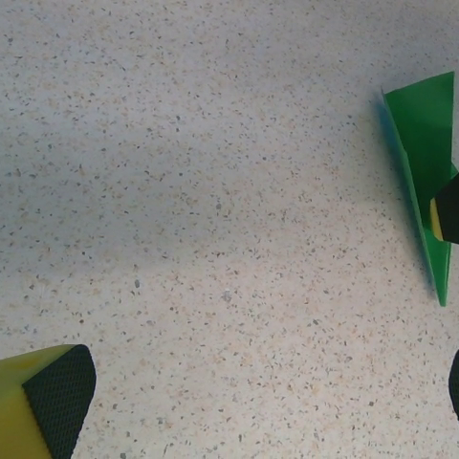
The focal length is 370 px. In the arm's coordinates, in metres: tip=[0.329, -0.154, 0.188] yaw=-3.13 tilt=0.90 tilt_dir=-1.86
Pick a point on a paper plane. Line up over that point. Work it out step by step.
Paper plane: at (426, 143)
Where the gripper would land: (181, 371)
Gap right in the image ≈ 0.208 m
Gap up in the image ≈ 0.205 m
Image right, in the arm's axes = (cos(yaw), sin(yaw)) = (cos(-3.13), sin(-3.13)) = (-1.000, -0.012)
Image up, in the arm's axes = (-sin(yaw), cos(yaw)) = (0.012, -1.000)
Move = gap right × image right + gap up × image up = 0.208 × (-1.000, -0.012) + 0.205 × (0.012, -1.000) = (-0.206, -0.207) m
Goal = tip + move = (0.329, -0.154) + (-0.206, -0.207) = (0.123, -0.361) m
Length of the move = √((-0.206)² + (-0.207)²) = 0.292 m
Lined up to begin with (within 0.02 m)? 0.292 ≥ 0.02, so no
